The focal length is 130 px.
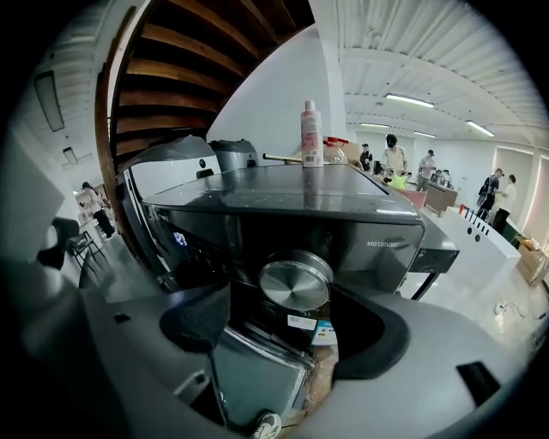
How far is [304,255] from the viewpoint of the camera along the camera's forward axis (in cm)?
9.8

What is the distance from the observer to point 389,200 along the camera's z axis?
96mm

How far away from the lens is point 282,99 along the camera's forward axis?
112.0 cm

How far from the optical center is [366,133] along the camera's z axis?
12.884ft

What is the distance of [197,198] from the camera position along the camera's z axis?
0.14 m

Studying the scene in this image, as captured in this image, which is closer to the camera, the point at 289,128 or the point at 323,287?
the point at 323,287

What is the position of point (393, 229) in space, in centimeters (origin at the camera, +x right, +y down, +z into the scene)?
(8.3, 0.6, 7.4)

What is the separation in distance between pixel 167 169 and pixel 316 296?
28.68 inches

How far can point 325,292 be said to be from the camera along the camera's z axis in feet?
0.34

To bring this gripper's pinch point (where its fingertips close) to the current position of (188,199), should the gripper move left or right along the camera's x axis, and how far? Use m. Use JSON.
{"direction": "left", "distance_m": 0.100}

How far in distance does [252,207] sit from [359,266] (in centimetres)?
10.2

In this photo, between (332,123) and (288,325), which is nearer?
(288,325)

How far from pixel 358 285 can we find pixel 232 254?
126 mm

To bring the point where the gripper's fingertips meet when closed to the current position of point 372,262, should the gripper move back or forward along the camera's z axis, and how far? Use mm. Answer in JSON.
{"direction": "back", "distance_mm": 21}

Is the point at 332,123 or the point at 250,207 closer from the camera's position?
the point at 250,207

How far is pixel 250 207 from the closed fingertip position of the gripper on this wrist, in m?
0.07

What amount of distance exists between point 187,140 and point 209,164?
19.4 cm

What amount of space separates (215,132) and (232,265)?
2004 millimetres

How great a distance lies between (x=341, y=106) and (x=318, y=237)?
227.2 centimetres

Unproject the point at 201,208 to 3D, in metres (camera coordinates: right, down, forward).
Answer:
(-0.077, -0.013, 0.123)

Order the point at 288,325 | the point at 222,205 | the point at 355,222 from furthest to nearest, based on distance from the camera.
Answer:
the point at 288,325
the point at 222,205
the point at 355,222

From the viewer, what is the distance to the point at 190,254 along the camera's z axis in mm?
146

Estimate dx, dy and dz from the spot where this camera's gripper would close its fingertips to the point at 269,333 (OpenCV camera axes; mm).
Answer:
(-3, 134, 68)

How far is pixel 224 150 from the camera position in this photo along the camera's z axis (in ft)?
3.37

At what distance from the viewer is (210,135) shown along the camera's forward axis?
152.2 centimetres

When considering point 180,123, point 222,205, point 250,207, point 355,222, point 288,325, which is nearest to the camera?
point 355,222

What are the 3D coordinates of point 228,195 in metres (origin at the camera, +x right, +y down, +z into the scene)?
(-0.051, -0.028, 0.134)
